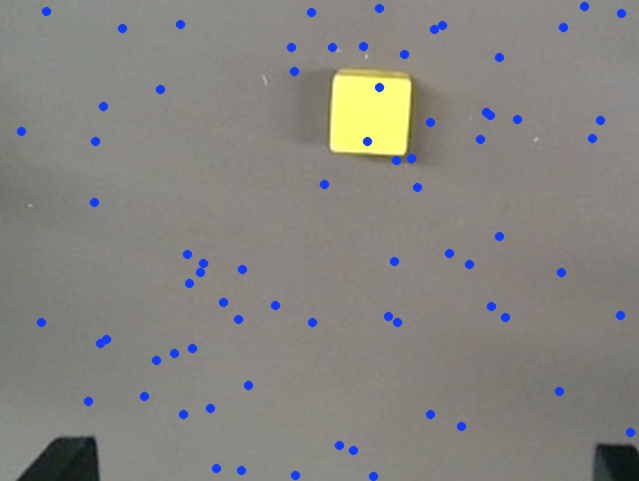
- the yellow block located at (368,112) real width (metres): 0.051
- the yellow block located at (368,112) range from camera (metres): 0.536
